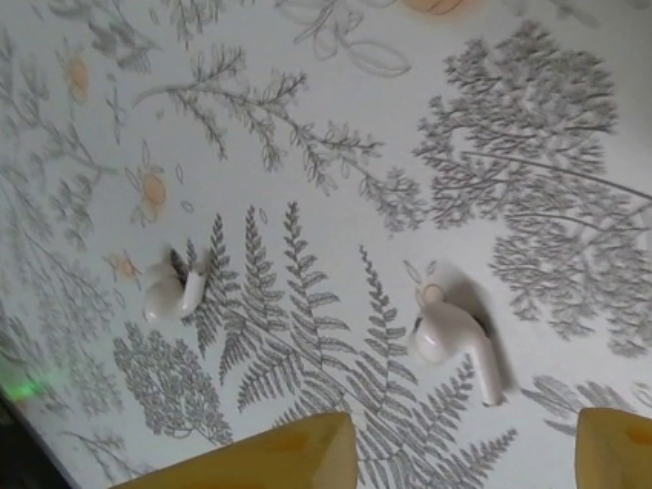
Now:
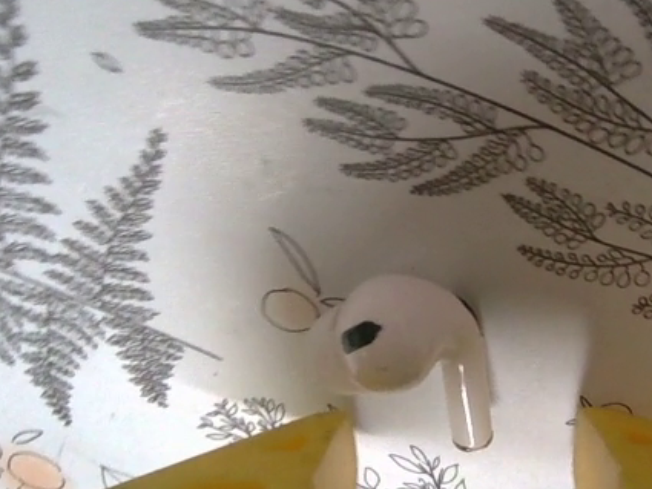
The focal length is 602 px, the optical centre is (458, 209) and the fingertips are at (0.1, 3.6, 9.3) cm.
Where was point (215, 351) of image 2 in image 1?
out of view
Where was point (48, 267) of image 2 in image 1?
[439, 462]
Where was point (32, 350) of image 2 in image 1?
out of view
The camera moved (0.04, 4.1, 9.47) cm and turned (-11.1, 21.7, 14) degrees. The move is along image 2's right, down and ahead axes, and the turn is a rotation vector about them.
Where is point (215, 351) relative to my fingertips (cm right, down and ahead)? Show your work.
In image 1: out of view, so can't triangulate
Estimated depth ≈ 9.3 cm
Right of the camera = (x - centre x) * depth / focal length = (215 - 458) * 9.3 / 602 = -3.8 cm
Down from the camera = (y - centre y) * depth / focal length = (351 - 209) * 9.3 / 602 = 2.2 cm
From the fingertips = (right, down, depth) - fingertips = (-3.8, 2.2, 9.3) - (0.1, 3.6, 9.3) = (-3.9, -1.4, 0.0) cm
If I closed now, would that point be between the fingertips? maybe
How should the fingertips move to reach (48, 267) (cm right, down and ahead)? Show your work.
In image 1: (439, 462)
Lens distortion: small
With the camera's turn undone = (439, 462) rotated by (11.1, -21.7, -14) degrees = (258, 371)
Parallax in x = 258 - 48 = 210 px
Pixels from centre = 258 - 458 = -200 px
Depth = (focal length * move right - pixels from centre * move ahead) / parallax = (602 * 0.04 - (-200) * 9.47) / 210 = (24.08 - (-1894)) / 210 = 1918.08 / 210 = 9.1 cm
Right of the camera = (x - centre x) * depth / focal length = (48 - 458) * 9.1 / 602 = -6.2 cm
Down from the camera = (y - centre y) * depth / focal length = (267 - 209) * 9.1 / 602 = 0.9 cm
From the fingertips = (right, down, depth) - fingertips = (-6.2, 0.9, 9.1) - (0.1, 3.6, 9.3) = (-6.3, -2.7, -0.2) cm
If I closed now, would that point be between the fingertips? no
